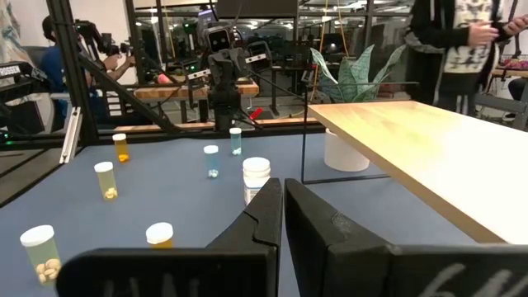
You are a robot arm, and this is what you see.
If you crop this photo from the top edge downward, is the white cap @ [39, 234] the last of the two to be cut away, compared with the white bottle @ [257, 168]?

Yes

From the camera's view, which side of the white bottle @ [257, 168] should I push, left or right, to slide it toward the white cap @ [39, 234]?

Right

Which side of the white cap @ [39, 234], left or right in the camera view, faces away from the white bottle @ [257, 168]?

Left

